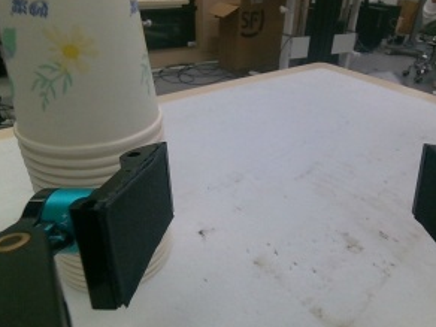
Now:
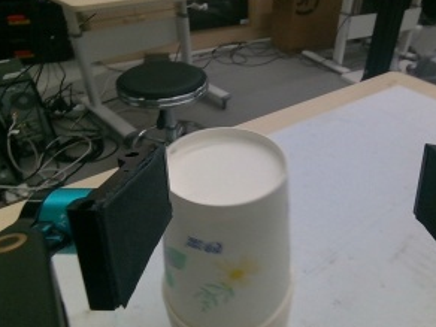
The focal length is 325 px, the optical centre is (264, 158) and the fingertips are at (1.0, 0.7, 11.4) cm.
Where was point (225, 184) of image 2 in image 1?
out of view
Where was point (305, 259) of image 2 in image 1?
[210, 179]
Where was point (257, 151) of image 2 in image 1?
out of view
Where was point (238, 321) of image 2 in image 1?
[82, 124]
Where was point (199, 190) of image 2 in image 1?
out of view
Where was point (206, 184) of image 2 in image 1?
out of view
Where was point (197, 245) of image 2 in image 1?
[22, 8]
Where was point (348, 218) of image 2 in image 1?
[259, 151]
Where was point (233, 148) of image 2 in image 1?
out of view
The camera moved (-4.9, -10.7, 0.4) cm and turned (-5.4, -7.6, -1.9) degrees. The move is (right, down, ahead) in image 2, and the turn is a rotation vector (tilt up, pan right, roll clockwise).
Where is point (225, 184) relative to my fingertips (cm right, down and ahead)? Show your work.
In image 1: out of view, so can't triangulate
Estimated depth ~ 12.4 cm
Right of the camera = (x - centre x) * depth / focal length = (225 - 264) * 12.4 / 325 = -1.5 cm
Down from the camera = (y - centre y) * depth / focal length = (184 - 158) * 12.4 / 325 = 1.0 cm
From the fingertips = (right, down, depth) - fingertips = (-1.5, 1.0, 12.4) - (1.0, 0.7, 11.4) = (-2.5, 0.3, 1.0) cm
If I closed now, would that point be between the fingertips? maybe
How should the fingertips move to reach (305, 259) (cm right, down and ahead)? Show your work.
In image 1: (210, 179)
Lens distortion: small
Without the rotation = (210, 179) rotated by (5.4, 7.6, 1.9) degrees = (254, 147)
Parallax in y = 147 - 259 = -112 px
Pixels from centre = 147 - 158 = -11 px
Depth = (focal length * move down - pixels from centre * move ahead) / parallax = (325 * (-10.7) - (-11) * 0.4) / (-112) = (-3477.5 - (-4.4)) / (-112) = -3473.1 / (-112) = 31.0 cm
Right of the camera = (x - centre x) * depth / focal length = (305 - 264) * 31.0 / 325 = 3.9 cm
Down from the camera = (y - centre y) * depth / focal length = (259 - 158) * 31.0 / 325 = 9.6 cm
From the fingertips = (right, down, depth) - fingertips = (3.9, 9.6, 31.0) - (1.0, 0.7, 11.4) = (2.9, 8.9, 19.6) cm
If I closed now, would that point be between the fingertips? no
